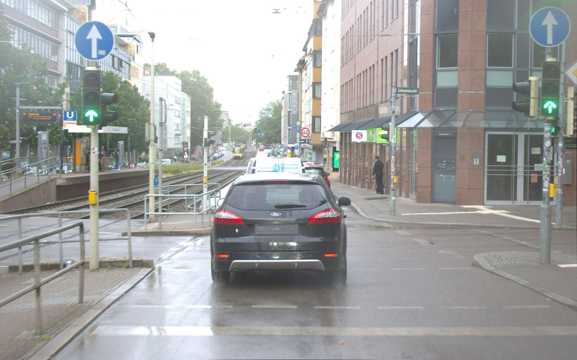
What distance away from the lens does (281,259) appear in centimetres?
1254

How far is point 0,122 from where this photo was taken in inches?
2645

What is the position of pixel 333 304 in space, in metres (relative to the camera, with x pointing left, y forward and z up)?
(-0.55, 12.04, -1.49)

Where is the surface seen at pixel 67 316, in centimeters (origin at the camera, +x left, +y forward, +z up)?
(223, 1046, -142)

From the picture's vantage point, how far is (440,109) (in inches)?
1400

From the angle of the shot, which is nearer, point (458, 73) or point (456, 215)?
point (456, 215)

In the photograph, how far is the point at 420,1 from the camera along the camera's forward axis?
3902 centimetres

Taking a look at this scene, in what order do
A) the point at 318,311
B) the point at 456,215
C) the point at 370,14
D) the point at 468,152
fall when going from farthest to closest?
the point at 370,14, the point at 468,152, the point at 456,215, the point at 318,311

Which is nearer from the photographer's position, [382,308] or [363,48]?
[382,308]

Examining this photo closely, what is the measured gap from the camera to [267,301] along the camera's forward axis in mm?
12218

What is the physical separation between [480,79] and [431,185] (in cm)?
409

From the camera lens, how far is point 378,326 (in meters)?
10.2

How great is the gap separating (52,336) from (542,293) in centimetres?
617

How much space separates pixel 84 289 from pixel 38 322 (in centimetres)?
320

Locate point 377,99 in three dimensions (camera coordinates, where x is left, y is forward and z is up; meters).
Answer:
(-4.73, 53.66, 4.00)

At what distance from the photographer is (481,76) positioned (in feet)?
113

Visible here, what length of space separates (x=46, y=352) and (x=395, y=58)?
39.2m

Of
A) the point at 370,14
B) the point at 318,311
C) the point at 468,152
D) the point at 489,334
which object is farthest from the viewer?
the point at 370,14

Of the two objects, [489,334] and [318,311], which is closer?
[489,334]

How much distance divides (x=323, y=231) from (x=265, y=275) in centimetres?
91

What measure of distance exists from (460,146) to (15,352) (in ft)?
92.3

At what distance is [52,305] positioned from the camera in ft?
37.2

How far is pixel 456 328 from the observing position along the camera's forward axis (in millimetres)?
10084
